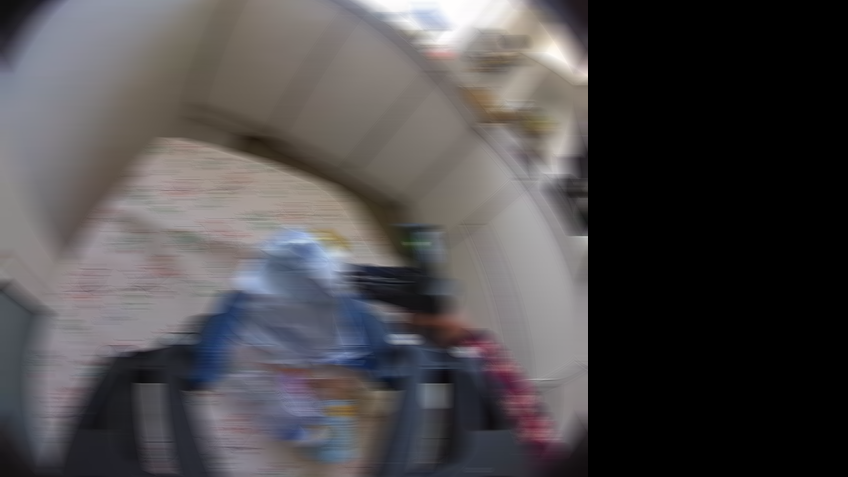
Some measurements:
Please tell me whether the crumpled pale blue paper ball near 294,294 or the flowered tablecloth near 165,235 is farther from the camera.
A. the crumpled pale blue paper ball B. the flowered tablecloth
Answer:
B
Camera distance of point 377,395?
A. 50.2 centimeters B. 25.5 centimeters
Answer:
B
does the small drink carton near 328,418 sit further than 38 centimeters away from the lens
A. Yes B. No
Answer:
B
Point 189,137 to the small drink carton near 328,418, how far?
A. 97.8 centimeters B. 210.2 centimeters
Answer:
A
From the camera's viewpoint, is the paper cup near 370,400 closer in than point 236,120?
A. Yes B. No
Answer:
A
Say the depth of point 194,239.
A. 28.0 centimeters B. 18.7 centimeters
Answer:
A
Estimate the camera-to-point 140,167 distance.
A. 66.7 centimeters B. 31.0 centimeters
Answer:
B
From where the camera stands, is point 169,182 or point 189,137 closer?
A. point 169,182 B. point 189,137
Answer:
A
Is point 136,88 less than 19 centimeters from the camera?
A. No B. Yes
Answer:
A
